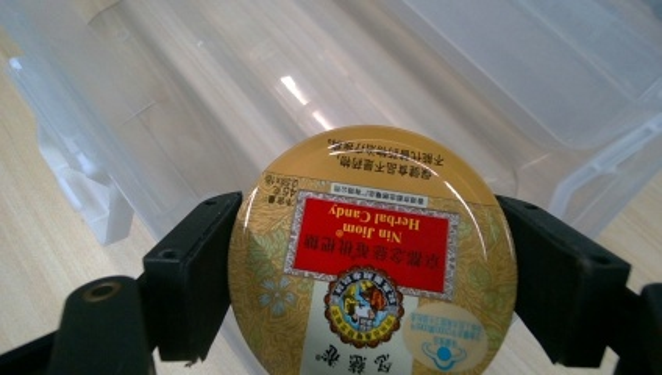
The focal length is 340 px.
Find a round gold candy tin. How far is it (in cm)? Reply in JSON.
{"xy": [373, 269], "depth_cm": 7.4}
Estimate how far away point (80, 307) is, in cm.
5.7
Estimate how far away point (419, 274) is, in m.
0.073
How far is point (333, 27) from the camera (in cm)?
26.1
